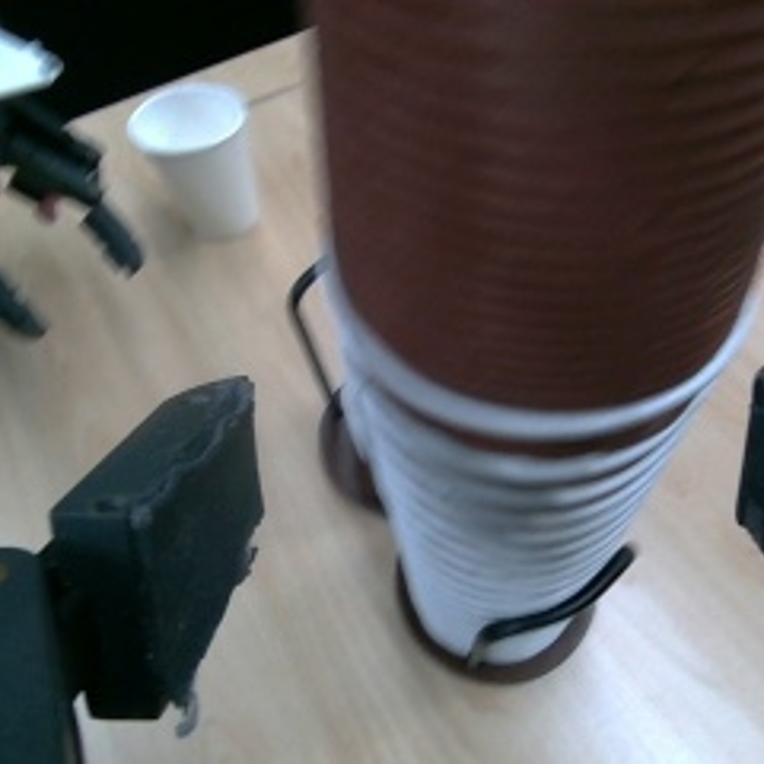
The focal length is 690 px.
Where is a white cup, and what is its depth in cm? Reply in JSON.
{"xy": [189, 122], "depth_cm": 49.9}
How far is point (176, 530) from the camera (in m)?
0.072
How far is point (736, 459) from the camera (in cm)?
41.1
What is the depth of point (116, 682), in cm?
7.1
